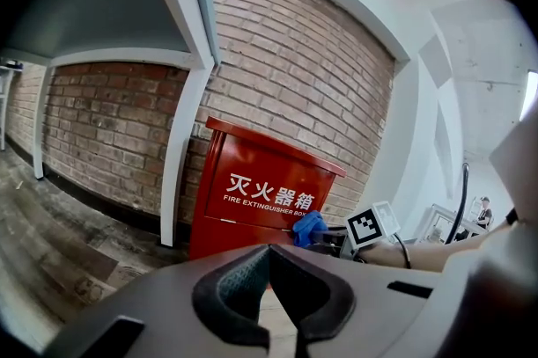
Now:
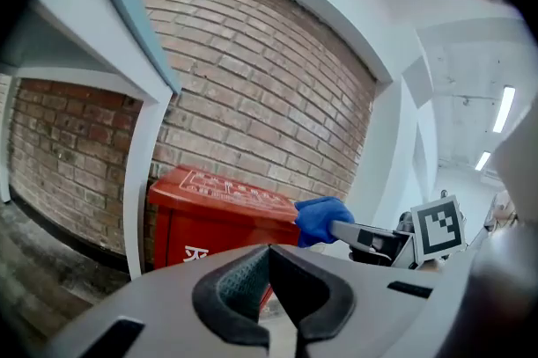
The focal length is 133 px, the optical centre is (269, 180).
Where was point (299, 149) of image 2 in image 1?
[325, 117]
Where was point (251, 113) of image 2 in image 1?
[281, 82]
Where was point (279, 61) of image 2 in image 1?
[303, 40]
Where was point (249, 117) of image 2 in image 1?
[280, 85]
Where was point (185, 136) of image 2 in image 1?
[225, 100]
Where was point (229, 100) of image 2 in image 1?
[262, 71]
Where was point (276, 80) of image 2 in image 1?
[301, 55]
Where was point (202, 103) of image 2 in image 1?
[239, 73]
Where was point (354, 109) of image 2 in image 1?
[374, 84]
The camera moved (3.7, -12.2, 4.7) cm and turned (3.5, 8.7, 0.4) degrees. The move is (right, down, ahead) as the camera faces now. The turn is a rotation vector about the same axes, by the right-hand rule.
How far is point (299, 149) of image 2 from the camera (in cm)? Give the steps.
Match in image 1: (325, 117)
Lens distortion: too large to triangulate
Depth ≈ 53.5 cm
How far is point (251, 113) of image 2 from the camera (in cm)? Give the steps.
Match in image 1: (281, 82)
Lens distortion: too large to triangulate
Depth ≈ 42.9 cm
